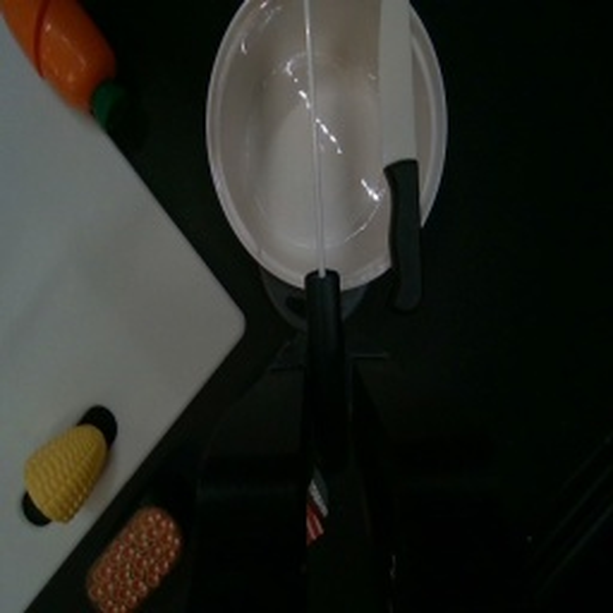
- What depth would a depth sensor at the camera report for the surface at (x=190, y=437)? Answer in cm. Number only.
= 24.1
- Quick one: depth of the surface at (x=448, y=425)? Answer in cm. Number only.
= 8.0
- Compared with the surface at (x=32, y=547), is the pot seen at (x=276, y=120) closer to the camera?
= Yes.
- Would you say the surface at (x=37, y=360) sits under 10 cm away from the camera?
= No.
